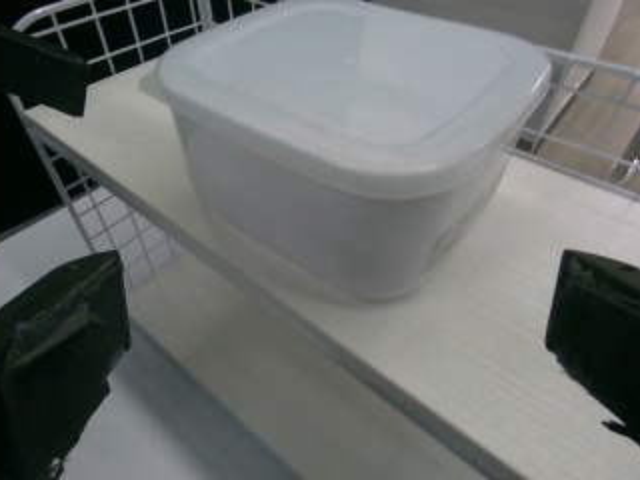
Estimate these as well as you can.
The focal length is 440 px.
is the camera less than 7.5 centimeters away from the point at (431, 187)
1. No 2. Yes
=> 1
